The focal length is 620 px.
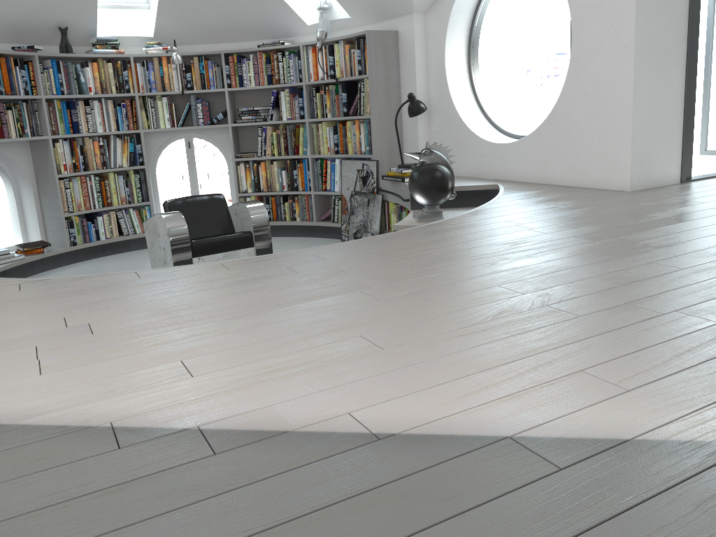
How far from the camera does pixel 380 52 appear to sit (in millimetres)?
5847

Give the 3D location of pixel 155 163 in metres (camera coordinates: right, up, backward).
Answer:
(-2.34, 1.00, -7.18)

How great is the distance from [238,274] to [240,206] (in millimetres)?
2616

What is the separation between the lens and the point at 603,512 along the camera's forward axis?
3.07 ft

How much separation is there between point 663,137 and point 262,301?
325 centimetres

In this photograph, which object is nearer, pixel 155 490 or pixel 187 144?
pixel 155 490

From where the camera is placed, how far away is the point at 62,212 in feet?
20.2

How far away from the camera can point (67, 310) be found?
2172 mm

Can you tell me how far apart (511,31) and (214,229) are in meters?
30.2

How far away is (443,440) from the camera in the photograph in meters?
1.17

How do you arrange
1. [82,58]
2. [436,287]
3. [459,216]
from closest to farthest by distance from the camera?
[436,287] → [459,216] → [82,58]

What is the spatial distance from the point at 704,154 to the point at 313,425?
5964 millimetres

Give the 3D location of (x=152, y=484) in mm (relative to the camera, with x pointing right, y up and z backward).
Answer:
(-361, -410, -1085)

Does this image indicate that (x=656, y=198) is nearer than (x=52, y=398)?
No

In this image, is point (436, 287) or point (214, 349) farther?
point (436, 287)

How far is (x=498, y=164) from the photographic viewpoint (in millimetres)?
5154

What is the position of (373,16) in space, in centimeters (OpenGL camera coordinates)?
(15, 228, -605)

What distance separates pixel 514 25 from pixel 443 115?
28897 mm

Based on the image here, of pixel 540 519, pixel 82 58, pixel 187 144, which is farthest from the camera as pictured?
pixel 187 144

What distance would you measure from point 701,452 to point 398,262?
5.17 feet

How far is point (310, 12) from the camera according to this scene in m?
6.51

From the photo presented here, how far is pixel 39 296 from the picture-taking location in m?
2.38

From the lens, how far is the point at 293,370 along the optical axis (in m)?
1.54
